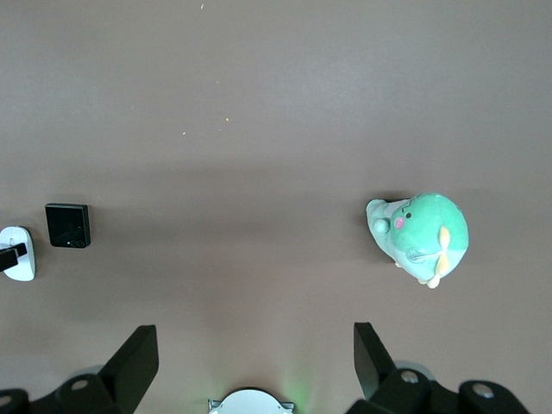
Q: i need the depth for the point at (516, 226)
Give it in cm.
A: 60.8
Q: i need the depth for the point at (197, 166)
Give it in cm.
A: 60.2
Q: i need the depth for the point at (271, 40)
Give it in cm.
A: 54.3
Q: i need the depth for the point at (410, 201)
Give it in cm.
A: 47.3
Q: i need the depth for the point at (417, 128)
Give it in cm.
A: 57.1
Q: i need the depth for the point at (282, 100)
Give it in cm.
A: 56.7
